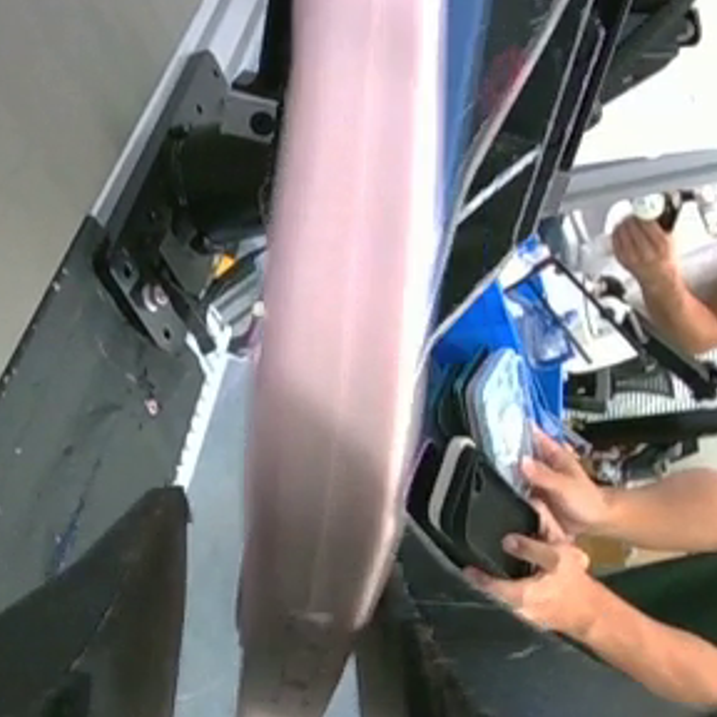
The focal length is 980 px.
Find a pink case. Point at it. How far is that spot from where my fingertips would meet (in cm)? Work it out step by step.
Where the fingertips would meet: pixel (262, 510), depth ≈ 14.9 cm
Pink case: pixel (357, 195), depth ≈ 8.0 cm
Forward = object depth − fingertip depth = 8.0 − 14.9 = -6.9 cm
Right of the fingertips ≈ 0.7 cm
Down from the fingertips ≈ -3.5 cm
Total distance = √(forward² + right² + down²) = √((-6.9)² + 0.7² + (-3.5)²) = 7.8 cm
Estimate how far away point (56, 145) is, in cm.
42.7
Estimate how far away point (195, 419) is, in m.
0.50
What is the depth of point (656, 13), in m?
0.30
